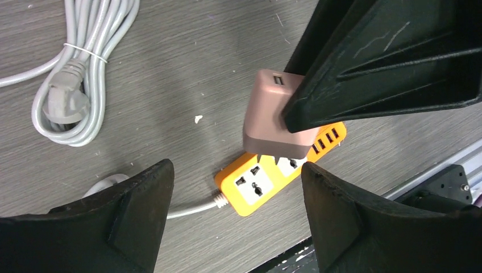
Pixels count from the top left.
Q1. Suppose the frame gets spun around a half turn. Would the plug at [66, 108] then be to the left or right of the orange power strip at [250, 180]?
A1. right

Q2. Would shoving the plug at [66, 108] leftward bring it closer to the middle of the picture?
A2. no

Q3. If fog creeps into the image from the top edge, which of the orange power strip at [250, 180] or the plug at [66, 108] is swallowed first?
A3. the plug

